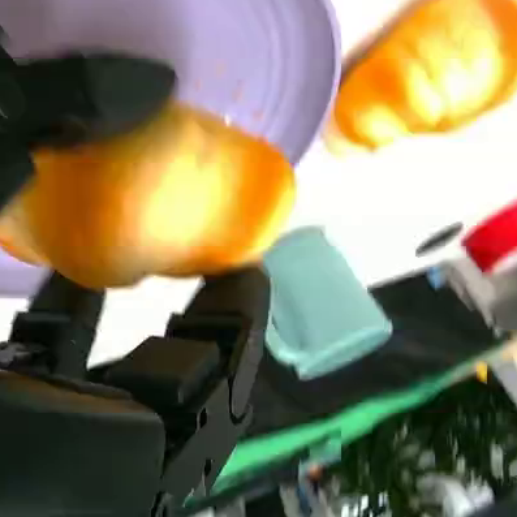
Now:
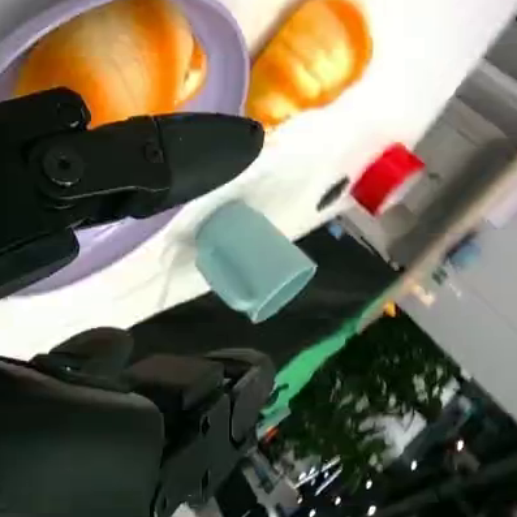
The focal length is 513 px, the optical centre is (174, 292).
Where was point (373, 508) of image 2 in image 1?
out of view
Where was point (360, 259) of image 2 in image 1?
[457, 317]
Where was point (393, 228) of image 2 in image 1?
[505, 289]
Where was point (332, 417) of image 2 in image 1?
[390, 464]
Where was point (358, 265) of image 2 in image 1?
[454, 320]
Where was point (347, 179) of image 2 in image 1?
[461, 226]
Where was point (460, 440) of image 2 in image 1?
out of view
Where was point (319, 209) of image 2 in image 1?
[420, 253]
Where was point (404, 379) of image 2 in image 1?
[480, 445]
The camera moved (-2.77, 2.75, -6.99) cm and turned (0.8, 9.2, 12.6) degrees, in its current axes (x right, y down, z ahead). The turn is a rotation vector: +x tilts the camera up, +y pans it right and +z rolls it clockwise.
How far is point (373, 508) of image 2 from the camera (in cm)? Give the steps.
Same point in image 1: out of view, so can't triangulate
Estimated depth ≈ 464.9 cm
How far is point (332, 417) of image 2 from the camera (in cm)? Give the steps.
Same point in image 1: (390, 464)
Lens distortion: small
Corrected for the turn = (390, 464) rotated by (-0.8, -9.2, -12.6) degrees = (330, 422)
Shift in y = 422 − 417 = 5 px, too small to triangulate
Estimated depth ≈ 418.9 cm
